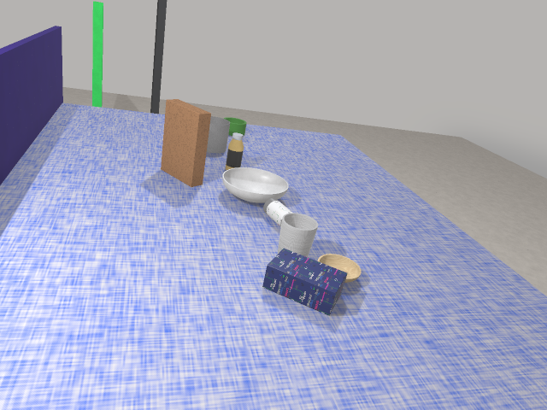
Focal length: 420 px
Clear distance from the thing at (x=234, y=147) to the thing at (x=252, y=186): 8 cm
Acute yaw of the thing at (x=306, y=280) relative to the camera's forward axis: 70 degrees
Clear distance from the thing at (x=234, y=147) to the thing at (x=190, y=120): 14 cm
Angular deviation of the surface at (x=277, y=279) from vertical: 0 degrees
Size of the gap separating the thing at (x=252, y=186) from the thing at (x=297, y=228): 16 cm
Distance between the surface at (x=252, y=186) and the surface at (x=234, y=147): 15 cm
